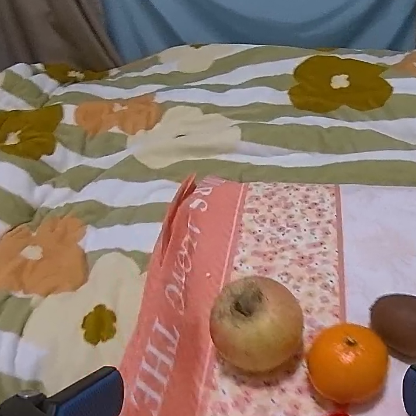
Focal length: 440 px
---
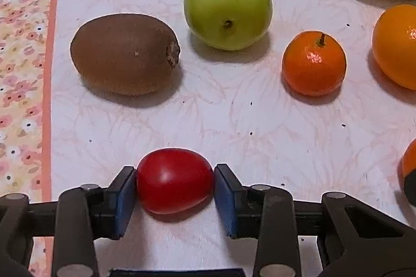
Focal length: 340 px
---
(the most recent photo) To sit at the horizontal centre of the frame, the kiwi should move right.
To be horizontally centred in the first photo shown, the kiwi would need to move left.
